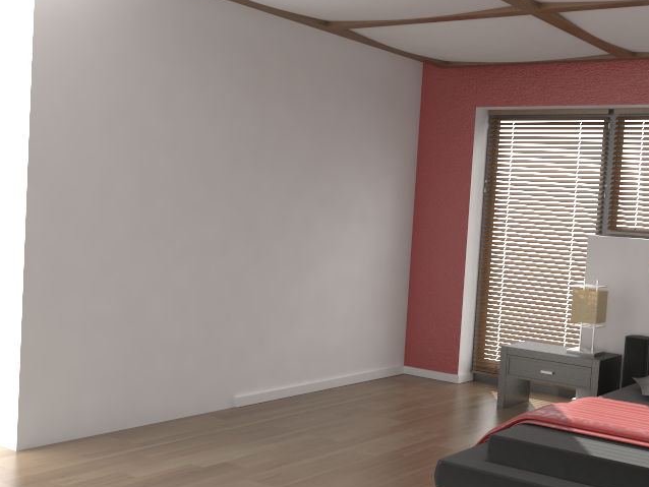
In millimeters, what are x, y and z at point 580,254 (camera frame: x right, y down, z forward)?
(1847, 80, 6407)

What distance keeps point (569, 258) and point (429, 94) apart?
1685mm

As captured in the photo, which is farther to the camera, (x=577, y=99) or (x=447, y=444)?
(x=577, y=99)

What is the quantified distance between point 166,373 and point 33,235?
3.87 feet

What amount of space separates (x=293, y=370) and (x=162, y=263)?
4.58 ft

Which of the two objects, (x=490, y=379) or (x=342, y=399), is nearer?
(x=342, y=399)

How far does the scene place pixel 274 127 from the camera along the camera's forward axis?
5.76 metres

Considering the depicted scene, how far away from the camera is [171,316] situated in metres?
5.20

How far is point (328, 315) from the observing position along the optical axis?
6.33 meters

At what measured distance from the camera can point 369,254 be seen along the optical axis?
6.67m

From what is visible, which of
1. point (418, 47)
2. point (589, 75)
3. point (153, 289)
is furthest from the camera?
point (589, 75)

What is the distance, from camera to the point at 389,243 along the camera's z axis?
6.86 meters

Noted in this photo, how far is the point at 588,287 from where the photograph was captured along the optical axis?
239 inches

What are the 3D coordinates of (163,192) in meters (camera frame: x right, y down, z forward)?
(-0.89, -0.28, 5.09)

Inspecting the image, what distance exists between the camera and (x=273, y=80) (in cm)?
572

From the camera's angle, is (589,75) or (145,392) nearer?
(145,392)

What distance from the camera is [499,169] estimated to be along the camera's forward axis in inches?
269

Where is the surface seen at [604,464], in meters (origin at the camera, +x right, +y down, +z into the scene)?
(1.16, 0.91, 3.65)

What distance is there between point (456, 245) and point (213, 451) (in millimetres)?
2919

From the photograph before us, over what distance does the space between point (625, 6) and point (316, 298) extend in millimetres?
2841

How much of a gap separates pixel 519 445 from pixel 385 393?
2441 millimetres

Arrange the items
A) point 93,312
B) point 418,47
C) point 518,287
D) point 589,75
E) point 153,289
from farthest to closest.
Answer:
point 518,287 → point 589,75 → point 418,47 → point 153,289 → point 93,312

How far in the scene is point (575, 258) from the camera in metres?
6.43
